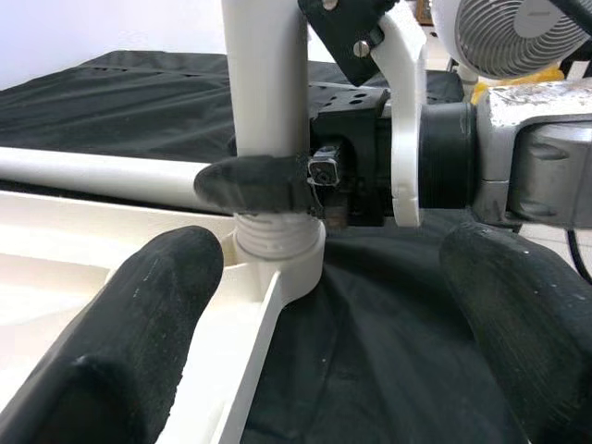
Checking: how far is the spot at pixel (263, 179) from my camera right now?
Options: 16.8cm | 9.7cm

16.8cm

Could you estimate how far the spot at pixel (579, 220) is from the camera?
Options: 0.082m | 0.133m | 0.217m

0.133m

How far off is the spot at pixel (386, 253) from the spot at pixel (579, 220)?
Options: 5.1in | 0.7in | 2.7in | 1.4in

5.1in

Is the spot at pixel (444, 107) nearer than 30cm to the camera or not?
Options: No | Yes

Yes

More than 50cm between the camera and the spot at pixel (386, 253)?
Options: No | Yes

No

